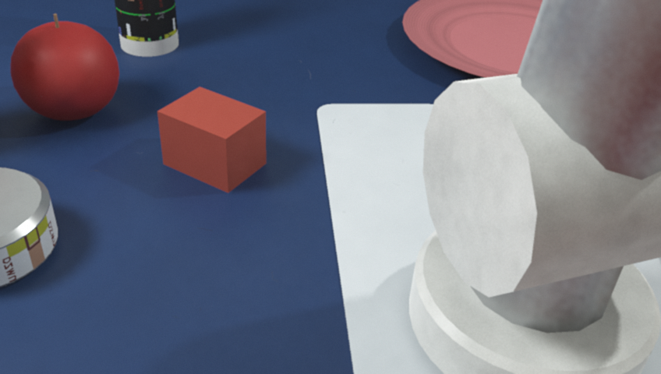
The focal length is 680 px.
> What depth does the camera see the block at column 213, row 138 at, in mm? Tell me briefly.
Somewhere near 460 mm.
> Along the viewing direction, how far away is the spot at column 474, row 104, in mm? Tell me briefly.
Close to 300 mm.
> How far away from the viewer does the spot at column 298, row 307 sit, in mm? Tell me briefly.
I'd estimate 396 mm.
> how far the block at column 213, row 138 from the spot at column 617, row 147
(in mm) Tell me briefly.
Close to 271 mm.
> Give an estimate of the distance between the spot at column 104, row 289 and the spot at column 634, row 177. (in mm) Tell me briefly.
Around 291 mm.
